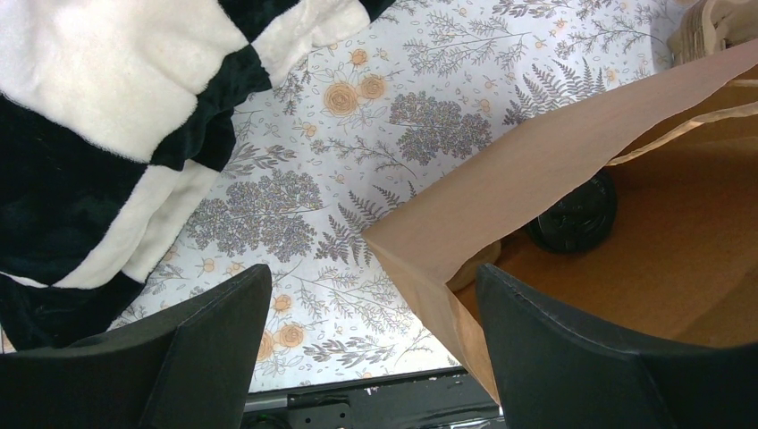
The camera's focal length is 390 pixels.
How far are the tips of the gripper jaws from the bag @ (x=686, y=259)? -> 23.7 centimetres
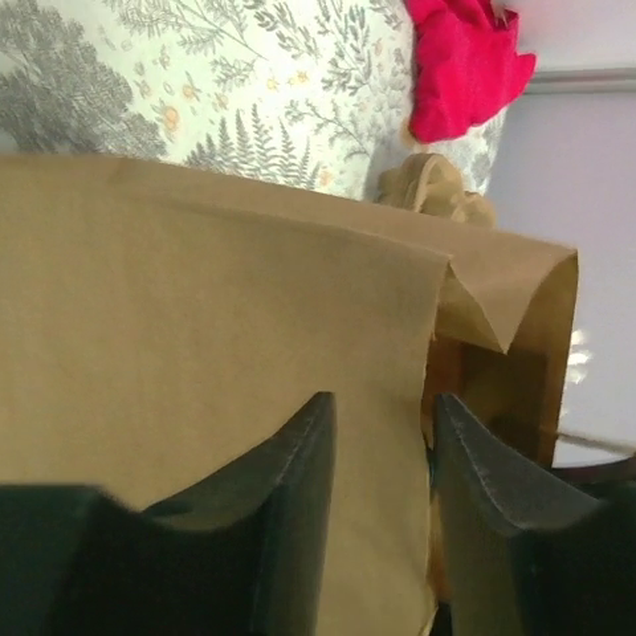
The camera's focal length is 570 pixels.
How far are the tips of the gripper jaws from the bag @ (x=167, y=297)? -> 12.4 centimetres
